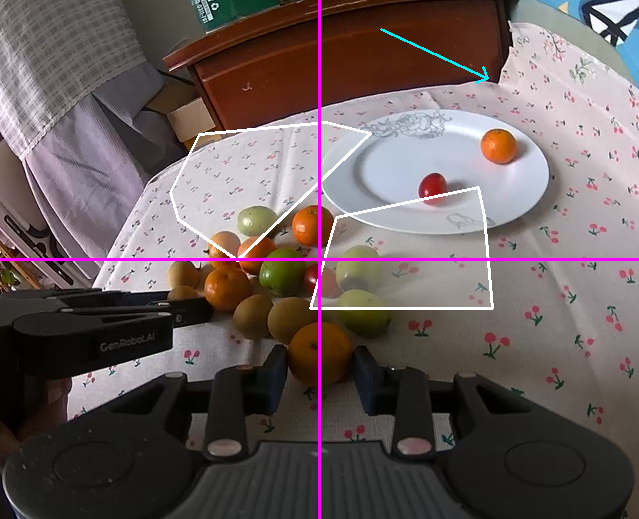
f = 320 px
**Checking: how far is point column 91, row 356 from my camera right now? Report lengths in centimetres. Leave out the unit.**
11.0

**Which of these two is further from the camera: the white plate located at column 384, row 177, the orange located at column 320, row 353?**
white plate

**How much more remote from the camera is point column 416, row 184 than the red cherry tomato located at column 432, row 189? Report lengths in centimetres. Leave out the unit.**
3.3

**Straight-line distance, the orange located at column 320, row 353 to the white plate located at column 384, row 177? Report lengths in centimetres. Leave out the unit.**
18.6

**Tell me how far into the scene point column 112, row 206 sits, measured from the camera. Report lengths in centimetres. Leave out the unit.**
56.7

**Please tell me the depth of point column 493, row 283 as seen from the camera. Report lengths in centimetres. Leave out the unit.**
17.3

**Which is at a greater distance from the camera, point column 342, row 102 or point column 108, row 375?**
point column 342, row 102

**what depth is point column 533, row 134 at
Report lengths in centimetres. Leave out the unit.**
26.9

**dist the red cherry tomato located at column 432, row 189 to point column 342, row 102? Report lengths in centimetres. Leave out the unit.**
26.3

